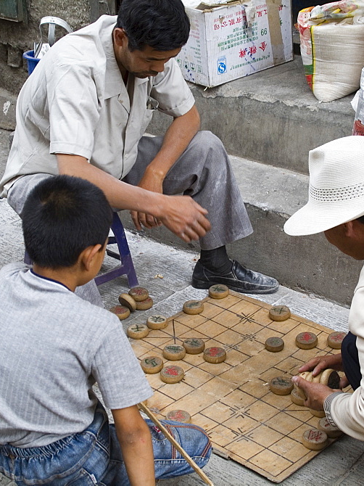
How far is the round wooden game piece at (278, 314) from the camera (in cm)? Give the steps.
Edge pixels: (268, 314), (291, 314)
Physical size ~ 9.5 cm
Apparent size = 291 - 268 = 23 px
Focal length ~ 740 px
Distance from the camera = focal length * physical size / apparent size = 740 * 9.5 / 23 = 305.7 cm
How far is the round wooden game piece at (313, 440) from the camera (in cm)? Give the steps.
Edge pixels: (301, 441), (328, 441)
Physical size ~ 8.7 cm
Apparent size = 328 - 301 = 27 px
Distance from the camera = focal length * physical size / apparent size = 740 * 8.7 / 27 = 238.4 cm
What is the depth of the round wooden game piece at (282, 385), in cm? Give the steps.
Edge pixels: (268, 386), (293, 386)
Physical size ~ 8.8 cm
Apparent size = 293 - 268 = 25 px
Distance from the camera = focal length * physical size / apparent size = 740 * 8.8 / 25 = 260.5 cm
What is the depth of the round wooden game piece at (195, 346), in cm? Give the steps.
Edge pixels: (182, 346), (205, 346)
Physical size ~ 8.7 cm
Apparent size = 205 - 182 = 23 px
Distance from the camera = focal length * physical size / apparent size = 740 * 8.7 / 23 = 279.9 cm
